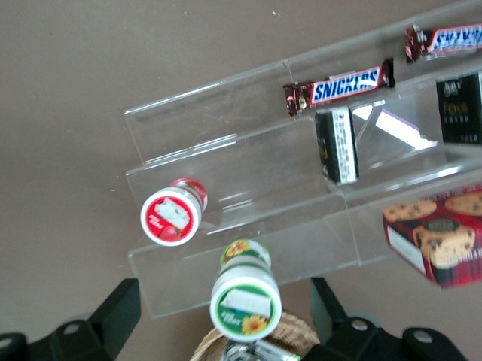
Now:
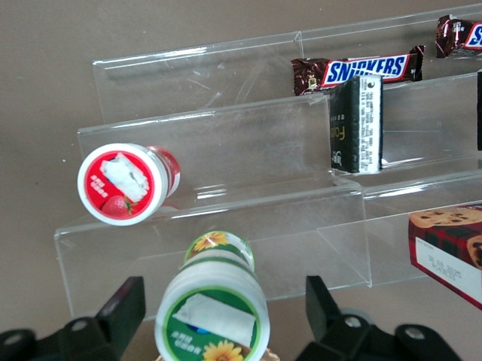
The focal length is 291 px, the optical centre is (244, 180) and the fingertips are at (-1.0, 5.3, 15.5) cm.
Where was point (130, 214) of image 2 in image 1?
[179, 237]
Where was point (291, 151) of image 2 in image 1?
[290, 166]
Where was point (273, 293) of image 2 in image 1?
[287, 277]
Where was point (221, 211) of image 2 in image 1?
[243, 224]
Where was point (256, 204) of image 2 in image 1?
[266, 216]
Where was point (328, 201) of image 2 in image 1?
[319, 208]
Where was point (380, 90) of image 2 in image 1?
[349, 118]
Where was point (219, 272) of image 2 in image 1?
[245, 273]
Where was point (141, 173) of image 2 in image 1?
[183, 209]
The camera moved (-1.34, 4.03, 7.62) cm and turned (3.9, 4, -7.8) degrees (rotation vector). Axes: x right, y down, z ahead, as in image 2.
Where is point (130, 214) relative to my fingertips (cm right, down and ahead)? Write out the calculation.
Same point in image 1: (179, 237)
Lens distortion: small
With the camera's turn undone = (179, 237) rotated by (-3.9, -4, 7.8) degrees = (147, 248)
Parallax in y = 248 − 214 = 34 px
Pixels from centre = 248 − 180 = 68 px
Depth = (focal length × move down − pixels from centre × move ahead) ÷ parallax = (291 × 4.03 − 68 × 7.62) ÷ 34 = (1172.73 − 518.16) ÷ 34 = 654.57 ÷ 34 = 19.3 cm
Right of the camera = (x − centre x) × depth ÷ focal length = (130 − 244) × 19.3 ÷ 291 = -7.6 cm
Down from the camera = (y − centre y) × depth ÷ focal length = (214 − 180) × 19.3 ÷ 291 = 2.3 cm
From the fingertips = (right, down, depth) − fingertips = (-7.6, 2.3, 19.3) − (-1.0, 5.3, 15.5) = (-6.6, -3.0, 3.8) cm
Would the fingertips close on that exact spot? no
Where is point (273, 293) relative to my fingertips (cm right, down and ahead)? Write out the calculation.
Same point in image 1: (287, 277)
Lens distortion: small
With the camera's turn undone = (287, 277) rotated by (-3.9, -4, 7.8) degrees = (252, 303)
Parallax in x = 252 − 273 = -21 px
Pixels from centre = 252 − 244 = 8 px
Depth = (focal length × move right − pixels from centre × move ahead) ÷ parallax = (291 × (-1.34) − 8 × 7.62) ÷ (-21) = (-389.94 − 60.96) ÷ (-21) = -450.9 ÷ (-21) = 21.5 cm
Right of the camera = (x − centre x) × depth ÷ focal length = (273 − 244) × 21.5 ÷ 291 = 2.1 cm
Down from the camera = (y − centre y) × depth ÷ focal length = (293 − 180) × 21.5 ÷ 291 = 8.3 cm
From the fingertips = (right, down, depth) − fingertips = (2.1, 8.3, 21.5) − (-1.0, 5.3, 15.5) = (3.1, 3.0, 6.0) cm
Would the fingertips close on that exact spot? no
